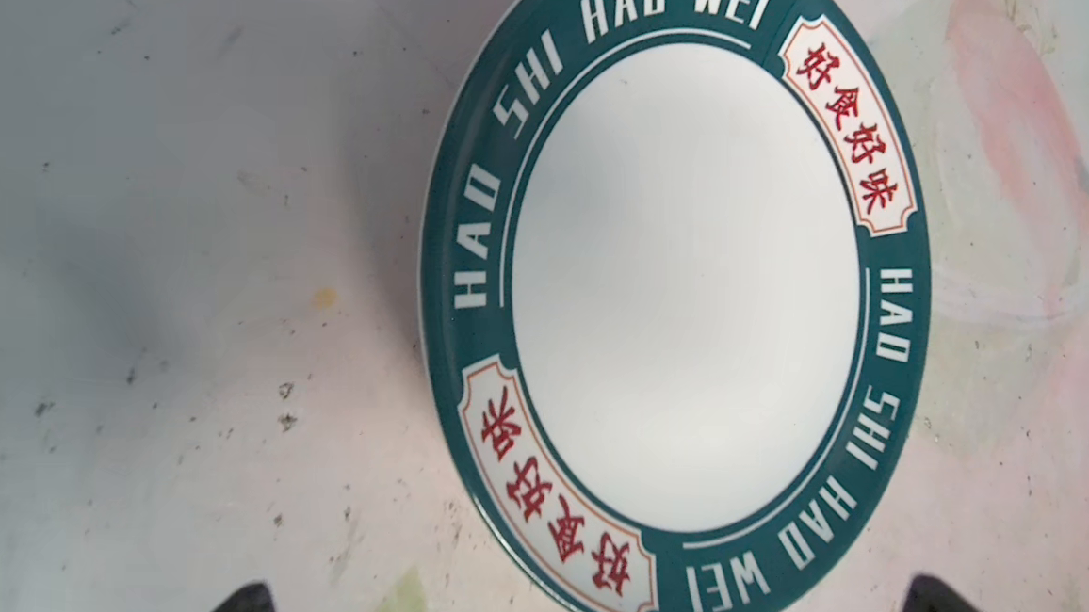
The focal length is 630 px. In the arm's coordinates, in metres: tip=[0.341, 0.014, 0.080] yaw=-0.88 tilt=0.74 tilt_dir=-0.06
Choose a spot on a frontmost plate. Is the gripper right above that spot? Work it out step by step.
Frontmost plate: pixel (668, 555)
Where the gripper would land: (419, 480)
Error right in the image ≈ 0.064 m
Error up in the image ≈ -0.024 m
Image right, in the arm's axes = (cos(yaw), sin(yaw)) = (cos(-0.88), sin(-0.88)) = (0.637, -0.771)
Image up, in the arm's axes = (-sin(yaw), cos(yaw)) = (0.771, 0.637)
Move = error right × image right + error up × image up = 0.064 × (0.637, -0.771) + (-0.024) × (0.771, 0.637) = (0.022, -0.065) m
Target = tip + move = (0.341, 0.014) + (0.022, -0.065) = (0.363, -0.051) m
Distance to move = √(0.022² + (-0.065)²) = 0.069 m
Lined up (within 0.02 m)? 0.069 ≥ 0.02, so no
